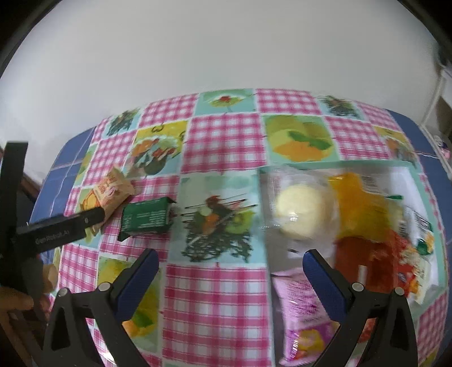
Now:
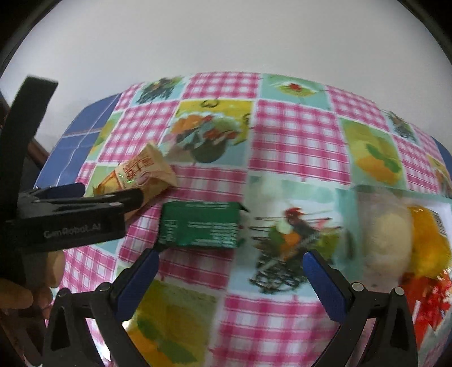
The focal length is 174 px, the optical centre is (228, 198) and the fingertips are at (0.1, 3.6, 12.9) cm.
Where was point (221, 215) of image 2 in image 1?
[155, 206]
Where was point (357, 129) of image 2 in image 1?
[280, 121]
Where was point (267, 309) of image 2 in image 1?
[196, 274]
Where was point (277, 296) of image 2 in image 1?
[203, 263]
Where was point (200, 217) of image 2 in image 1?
[143, 210]
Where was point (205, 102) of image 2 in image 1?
[154, 128]
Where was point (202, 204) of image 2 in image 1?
[145, 202]
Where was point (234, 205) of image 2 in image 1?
[163, 198]
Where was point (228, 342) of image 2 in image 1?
[172, 304]
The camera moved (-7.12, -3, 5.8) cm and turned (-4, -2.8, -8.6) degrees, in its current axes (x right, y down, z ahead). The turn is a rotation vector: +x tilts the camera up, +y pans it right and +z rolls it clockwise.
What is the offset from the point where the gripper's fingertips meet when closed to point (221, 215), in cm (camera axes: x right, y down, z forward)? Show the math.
Same point in image 1: (155, 206)
Lens distortion: too large to triangulate
Estimated depth ≈ 14.1 cm
Right of the camera = (x - centre x) * depth / focal length = (221 - 228) * 14.1 / 174 = -0.6 cm
Down from the camera = (y - centre y) * depth / focal length = (215 - 198) * 14.1 / 174 = 1.4 cm
From the fingertips = (right, down, depth) - fingertips = (-0.6, 1.4, 14.1) - (0.1, 3.6, 12.9) = (-0.7, -2.2, 1.2) cm
Between the fingers? no
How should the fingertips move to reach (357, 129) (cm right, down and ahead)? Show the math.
Same point in image 1: (280, 121)
Lens distortion: too large to triangulate
Estimated depth ≈ 19.1 cm
Right of the camera ≈ 19.0 cm
Down from the camera ≈ -10.2 cm
From the fingertips = (right, down, depth) - fingertips = (19.0, -10.2, 19.1) - (0.1, 3.6, 12.9) = (18.9, -13.8, 6.2) cm
Between the fingers? no
